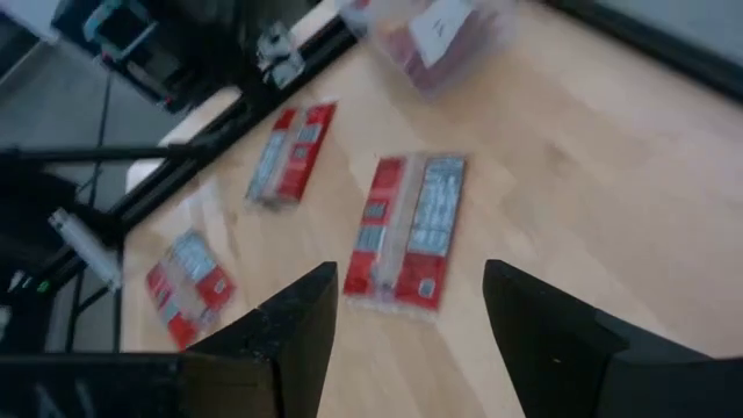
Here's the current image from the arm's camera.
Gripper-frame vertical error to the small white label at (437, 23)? Up: 3.9 in
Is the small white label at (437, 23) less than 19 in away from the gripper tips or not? Yes
